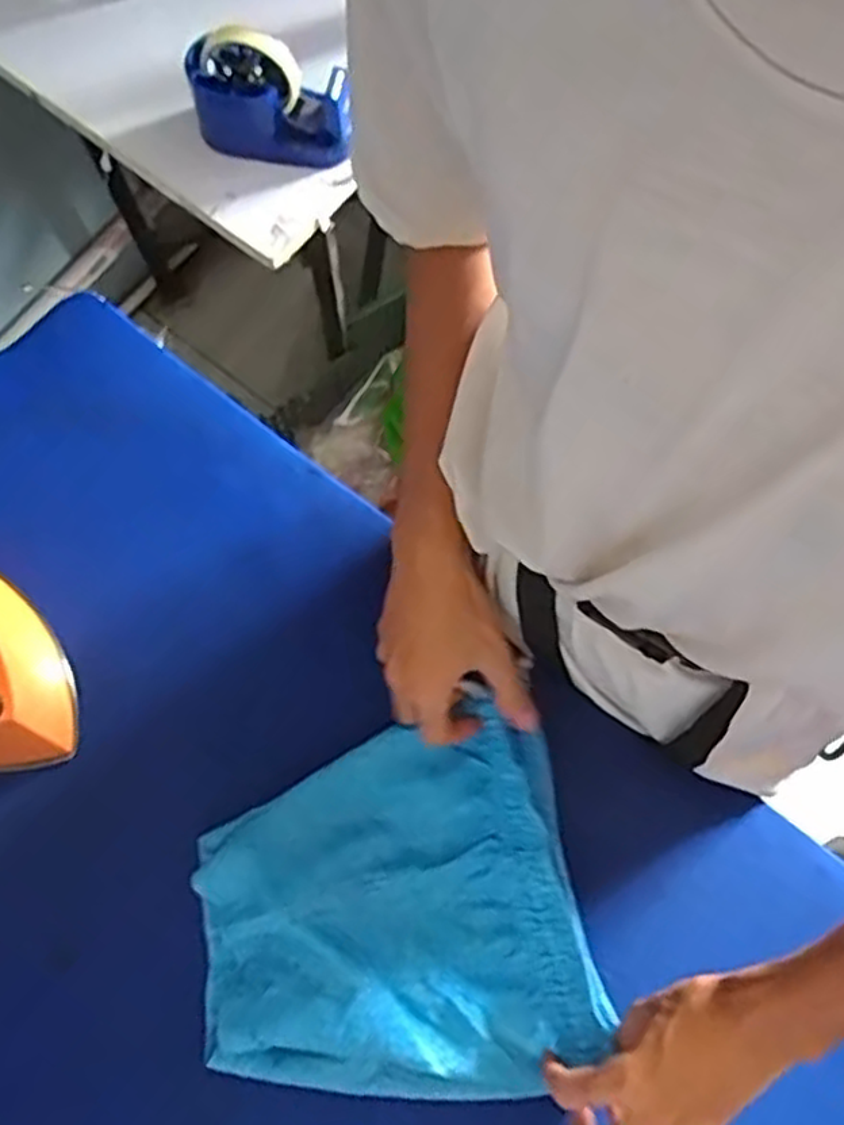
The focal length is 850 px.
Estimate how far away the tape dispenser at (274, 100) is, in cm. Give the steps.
Endpoints: (192, 97), (349, 97)
Real size ≈ 14.8 cm
Apparent size = 349 - 192 = 157 px
Distance = focal length * real size / apparent size = 850 * 14.8 / 157 = 80.1 cm
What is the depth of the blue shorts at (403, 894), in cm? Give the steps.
Endpoints: (203, 1018), (619, 1018)
Real size ≈ 26.7 cm
Apparent size = 619 - 203 = 416 px
Distance = focal length * real size / apparent size = 850 * 26.7 / 416 = 54.6 cm
